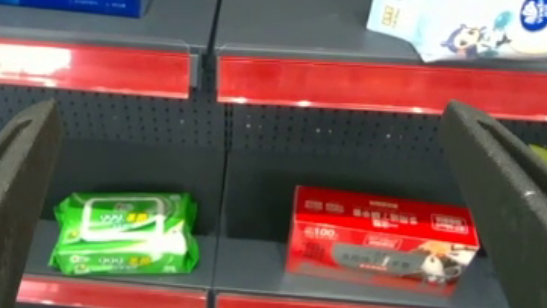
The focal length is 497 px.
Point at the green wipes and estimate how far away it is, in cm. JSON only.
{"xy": [123, 234], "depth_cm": 66.4}
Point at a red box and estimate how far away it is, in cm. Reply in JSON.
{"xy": [384, 240], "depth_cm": 63.6}
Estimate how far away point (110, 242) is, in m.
0.658
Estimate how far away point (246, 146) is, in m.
0.870
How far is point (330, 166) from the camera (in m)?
0.844
